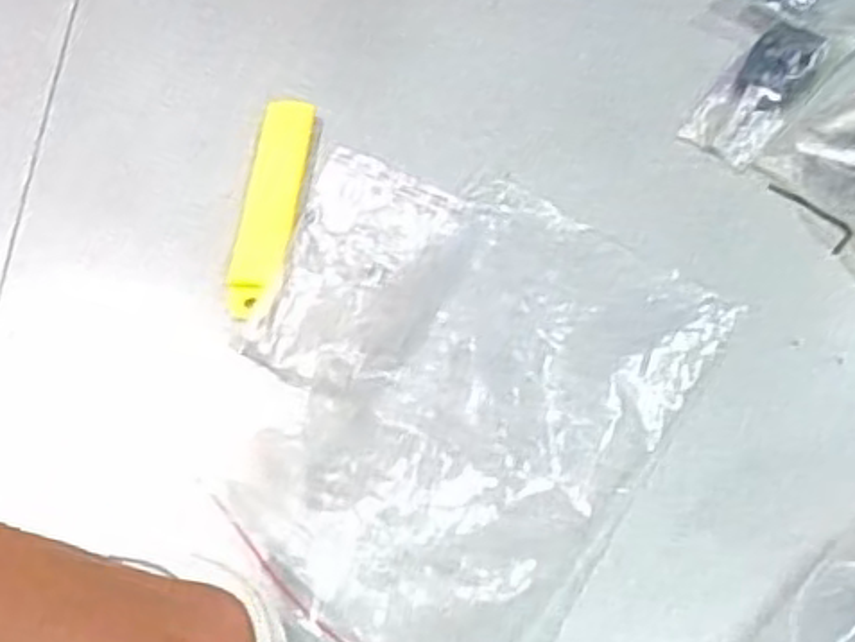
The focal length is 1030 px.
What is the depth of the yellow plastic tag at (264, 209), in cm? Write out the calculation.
Edge pixels: (294, 100), (245, 322)
Real span: about 11.3 cm
Span in pixels = sqrt((294 - 245)^2 + (322 - 100)^2) = 227 px
Depth = focal length * real span / span in pixels = 1030 * 11.3 / 227 = 51.3 cm
